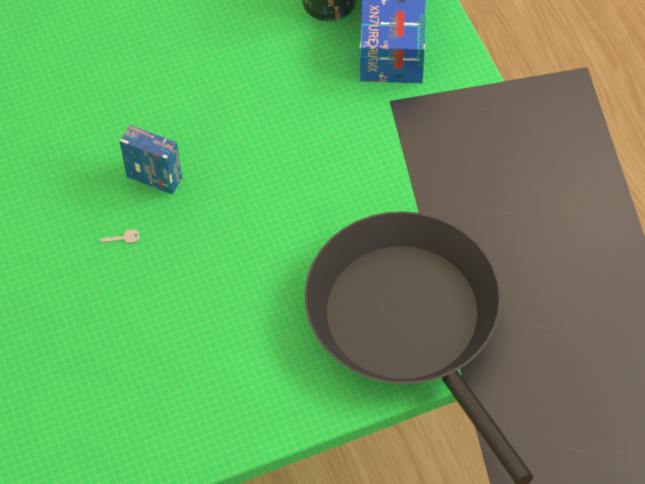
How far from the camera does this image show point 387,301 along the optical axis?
219.4cm

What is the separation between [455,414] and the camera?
9.116 ft

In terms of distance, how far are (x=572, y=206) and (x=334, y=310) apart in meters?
0.34

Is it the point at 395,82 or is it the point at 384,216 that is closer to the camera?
the point at 384,216

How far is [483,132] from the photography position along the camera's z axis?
7.625ft

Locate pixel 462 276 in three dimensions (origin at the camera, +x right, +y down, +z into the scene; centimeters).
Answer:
(17.5, 4.3, 221.0)

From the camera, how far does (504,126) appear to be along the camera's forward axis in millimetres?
2329

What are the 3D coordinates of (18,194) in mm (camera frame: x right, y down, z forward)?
(-394, -61, 2287)

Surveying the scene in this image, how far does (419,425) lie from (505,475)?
27.37 inches

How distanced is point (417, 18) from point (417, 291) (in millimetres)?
378

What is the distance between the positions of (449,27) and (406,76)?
0.367 feet

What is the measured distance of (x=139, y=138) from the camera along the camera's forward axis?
7.303ft

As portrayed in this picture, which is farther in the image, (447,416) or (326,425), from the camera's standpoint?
(447,416)

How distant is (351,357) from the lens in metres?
2.15

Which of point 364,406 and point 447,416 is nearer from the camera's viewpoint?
point 364,406

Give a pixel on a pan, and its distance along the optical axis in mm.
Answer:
(409, 308), 2188 mm

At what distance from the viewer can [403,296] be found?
2197 mm

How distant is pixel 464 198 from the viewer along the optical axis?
227.3 cm
